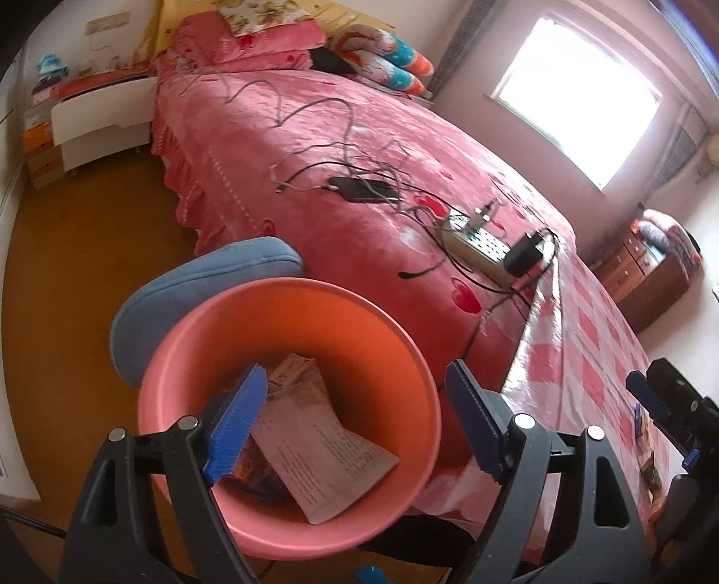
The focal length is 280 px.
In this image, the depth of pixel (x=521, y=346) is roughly 23 cm.
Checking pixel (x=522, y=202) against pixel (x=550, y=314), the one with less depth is pixel (x=550, y=314).
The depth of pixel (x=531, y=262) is 38 cm.
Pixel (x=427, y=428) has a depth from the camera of 20 cm.
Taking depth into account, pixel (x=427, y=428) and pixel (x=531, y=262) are 33 cm apart.
